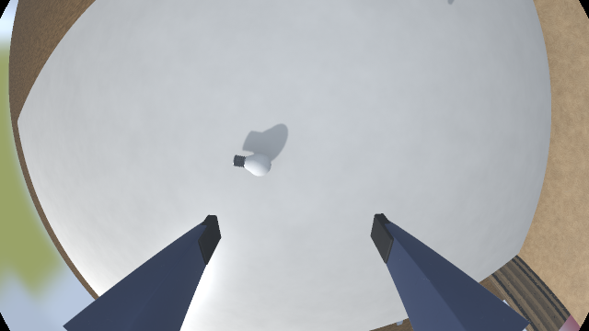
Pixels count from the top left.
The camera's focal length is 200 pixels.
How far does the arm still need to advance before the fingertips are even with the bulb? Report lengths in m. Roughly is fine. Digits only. 0.12
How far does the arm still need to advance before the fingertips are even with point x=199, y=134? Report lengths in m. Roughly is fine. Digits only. 0.14
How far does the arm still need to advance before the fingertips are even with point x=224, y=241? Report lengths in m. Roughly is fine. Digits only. 0.15
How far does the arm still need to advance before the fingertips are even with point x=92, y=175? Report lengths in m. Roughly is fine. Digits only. 0.15
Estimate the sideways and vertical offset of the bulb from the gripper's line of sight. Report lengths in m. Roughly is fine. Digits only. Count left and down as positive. [+0.05, -0.01]
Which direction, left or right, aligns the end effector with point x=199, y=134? left
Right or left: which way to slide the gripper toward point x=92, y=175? left
